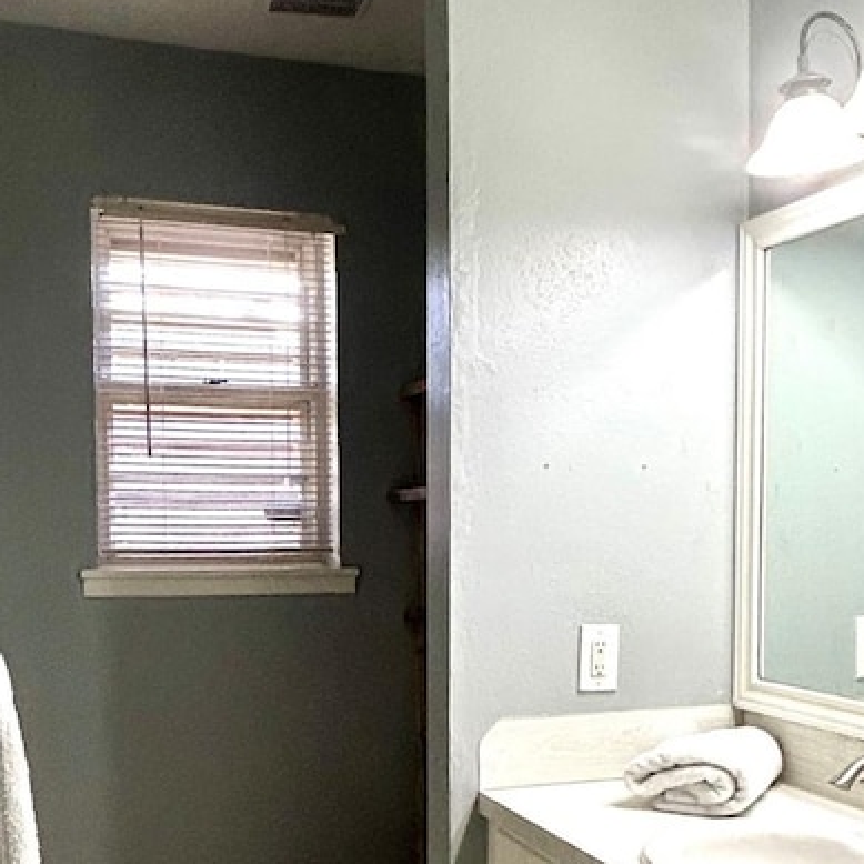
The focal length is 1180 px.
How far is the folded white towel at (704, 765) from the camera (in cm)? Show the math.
Edges: (626, 789), (783, 763)
Real size ≈ 27.0 cm
Size in pixels = √((783 - 626)² + (789 - 763)²) = 159 px
Distance from the camera = focal length × real size / size in pixels = 1180 × 27.0 / 159 = 200.4 cm
